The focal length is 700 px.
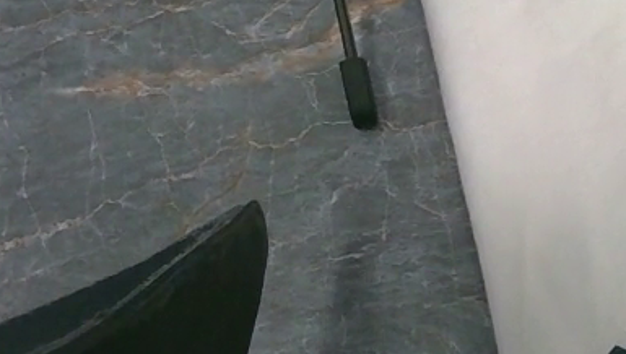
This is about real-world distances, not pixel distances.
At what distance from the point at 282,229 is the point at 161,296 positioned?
11.3 centimetres

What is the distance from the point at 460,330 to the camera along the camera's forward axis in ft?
0.634

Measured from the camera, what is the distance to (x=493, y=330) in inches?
7.52

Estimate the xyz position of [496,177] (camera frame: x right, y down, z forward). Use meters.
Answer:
(0.054, 0.000, 0.203)

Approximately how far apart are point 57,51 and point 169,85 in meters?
0.046

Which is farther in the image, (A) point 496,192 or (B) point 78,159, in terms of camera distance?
(B) point 78,159

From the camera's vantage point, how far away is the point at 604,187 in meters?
0.194

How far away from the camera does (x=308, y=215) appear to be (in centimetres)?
21.9

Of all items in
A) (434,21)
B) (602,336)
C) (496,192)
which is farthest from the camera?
(434,21)

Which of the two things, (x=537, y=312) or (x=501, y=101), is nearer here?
(x=537, y=312)

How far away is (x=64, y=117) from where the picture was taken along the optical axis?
0.256 metres

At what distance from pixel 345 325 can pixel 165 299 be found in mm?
103

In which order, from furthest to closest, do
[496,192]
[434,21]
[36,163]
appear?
[36,163]
[434,21]
[496,192]

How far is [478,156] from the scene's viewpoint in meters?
0.206

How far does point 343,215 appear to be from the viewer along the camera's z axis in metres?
0.216

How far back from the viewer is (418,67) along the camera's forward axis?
0.229 m

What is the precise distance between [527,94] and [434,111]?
0.030 meters

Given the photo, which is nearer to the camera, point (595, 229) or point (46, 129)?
point (595, 229)

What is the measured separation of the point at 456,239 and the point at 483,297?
0.75 inches

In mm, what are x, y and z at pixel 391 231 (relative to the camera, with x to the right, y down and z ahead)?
(24, 16, 210)

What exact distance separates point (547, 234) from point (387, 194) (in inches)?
1.96

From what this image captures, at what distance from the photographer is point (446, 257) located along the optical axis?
0.202 metres

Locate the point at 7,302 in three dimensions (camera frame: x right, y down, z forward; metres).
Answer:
(-0.087, 0.036, 0.232)
